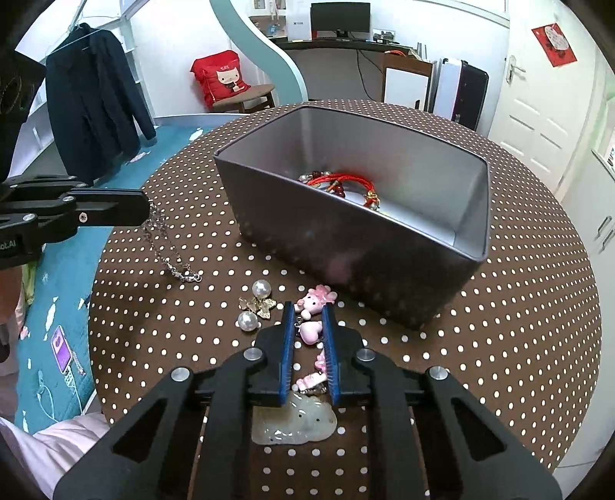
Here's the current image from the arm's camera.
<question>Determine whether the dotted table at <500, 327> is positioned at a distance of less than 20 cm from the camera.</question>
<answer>Yes</answer>
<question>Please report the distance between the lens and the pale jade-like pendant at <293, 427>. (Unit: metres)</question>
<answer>It's 0.086 m away.</answer>
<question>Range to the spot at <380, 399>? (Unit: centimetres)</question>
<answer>Depth: 5.6 cm.</answer>
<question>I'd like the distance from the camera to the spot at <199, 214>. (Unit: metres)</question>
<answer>Roughly 0.188 m.</answer>
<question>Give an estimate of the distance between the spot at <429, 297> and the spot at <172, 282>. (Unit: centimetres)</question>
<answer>It comes to 15.7 cm.</answer>
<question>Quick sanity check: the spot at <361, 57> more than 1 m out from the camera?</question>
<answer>Yes</answer>
